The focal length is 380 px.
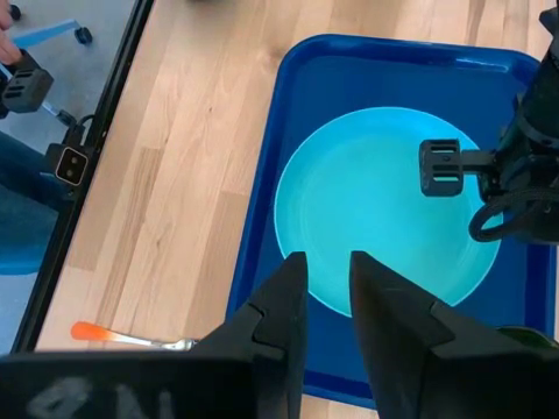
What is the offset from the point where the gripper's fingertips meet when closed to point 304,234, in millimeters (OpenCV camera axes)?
(18, 12, 356)

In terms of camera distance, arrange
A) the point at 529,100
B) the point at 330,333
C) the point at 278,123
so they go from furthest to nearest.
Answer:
the point at 278,123 > the point at 330,333 > the point at 529,100

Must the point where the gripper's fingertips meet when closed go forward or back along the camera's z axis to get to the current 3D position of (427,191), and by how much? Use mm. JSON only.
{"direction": "forward", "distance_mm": 225}

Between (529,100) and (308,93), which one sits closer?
(529,100)

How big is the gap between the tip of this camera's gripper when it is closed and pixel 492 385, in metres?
0.07

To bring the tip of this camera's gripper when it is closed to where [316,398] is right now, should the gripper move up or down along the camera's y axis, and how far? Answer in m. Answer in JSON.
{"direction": "down", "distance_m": 0.196}

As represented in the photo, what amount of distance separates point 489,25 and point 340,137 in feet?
0.89

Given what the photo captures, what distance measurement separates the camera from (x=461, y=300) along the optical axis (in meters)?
0.40

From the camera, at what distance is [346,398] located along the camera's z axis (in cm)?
40.1

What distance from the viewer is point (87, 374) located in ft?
0.12

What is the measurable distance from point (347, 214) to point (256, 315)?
409mm

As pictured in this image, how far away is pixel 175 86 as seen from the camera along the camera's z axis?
551 millimetres

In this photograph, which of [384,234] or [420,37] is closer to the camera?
[384,234]

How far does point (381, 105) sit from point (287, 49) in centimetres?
16.1

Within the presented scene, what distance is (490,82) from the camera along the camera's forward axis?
0.48m

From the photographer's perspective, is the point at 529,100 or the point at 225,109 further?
the point at 225,109

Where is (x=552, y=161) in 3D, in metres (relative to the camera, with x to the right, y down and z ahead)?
(0.203, -0.036, 0.271)

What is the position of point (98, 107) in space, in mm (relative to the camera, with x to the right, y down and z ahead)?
(-267, -151, 557)

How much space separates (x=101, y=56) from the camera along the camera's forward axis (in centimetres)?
152.9

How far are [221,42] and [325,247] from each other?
342mm

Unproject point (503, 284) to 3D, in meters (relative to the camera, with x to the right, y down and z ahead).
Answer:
(0.260, 0.087, 0.424)

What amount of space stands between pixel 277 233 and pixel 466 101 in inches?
11.91

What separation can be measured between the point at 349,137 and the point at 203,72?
24.2cm

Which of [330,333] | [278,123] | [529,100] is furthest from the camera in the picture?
[278,123]

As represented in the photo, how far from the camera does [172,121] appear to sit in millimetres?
538

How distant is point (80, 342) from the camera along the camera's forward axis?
0.48 m

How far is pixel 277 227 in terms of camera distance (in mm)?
446
